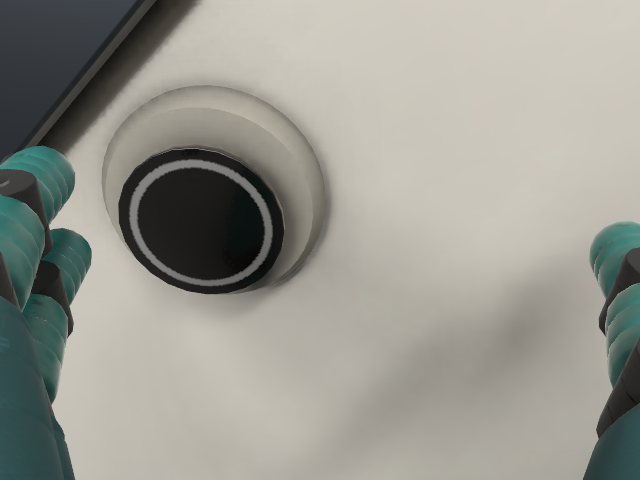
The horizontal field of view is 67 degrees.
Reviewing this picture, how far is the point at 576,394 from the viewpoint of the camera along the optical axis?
0.926 feet

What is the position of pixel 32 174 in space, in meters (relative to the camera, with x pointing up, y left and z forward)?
(0.014, 0.061, 0.103)

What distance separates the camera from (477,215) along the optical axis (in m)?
0.228

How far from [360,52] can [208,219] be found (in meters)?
0.090

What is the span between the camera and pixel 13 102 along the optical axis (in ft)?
0.622

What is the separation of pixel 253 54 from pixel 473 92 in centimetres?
9.1

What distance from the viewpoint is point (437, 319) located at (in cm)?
25.8

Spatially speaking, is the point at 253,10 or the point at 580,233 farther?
the point at 580,233

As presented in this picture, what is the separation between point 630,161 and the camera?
0.697ft

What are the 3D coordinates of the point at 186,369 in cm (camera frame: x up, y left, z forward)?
(-7.5, 7.7, 28.2)

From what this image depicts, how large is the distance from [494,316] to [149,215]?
17.8 centimetres

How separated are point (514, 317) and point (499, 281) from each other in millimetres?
26

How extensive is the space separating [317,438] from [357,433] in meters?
0.026

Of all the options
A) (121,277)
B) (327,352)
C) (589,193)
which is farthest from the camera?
(327,352)

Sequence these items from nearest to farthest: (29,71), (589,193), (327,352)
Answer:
(29,71) < (589,193) < (327,352)

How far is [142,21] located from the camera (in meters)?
0.190

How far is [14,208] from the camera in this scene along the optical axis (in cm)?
9.2

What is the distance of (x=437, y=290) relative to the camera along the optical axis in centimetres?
24.9

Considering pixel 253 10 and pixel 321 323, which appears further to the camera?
pixel 321 323

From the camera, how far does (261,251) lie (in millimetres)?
204

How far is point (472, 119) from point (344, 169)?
0.190 ft

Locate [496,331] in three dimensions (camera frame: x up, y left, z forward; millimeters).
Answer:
(-49, -94, 261)

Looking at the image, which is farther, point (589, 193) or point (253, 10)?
point (589, 193)
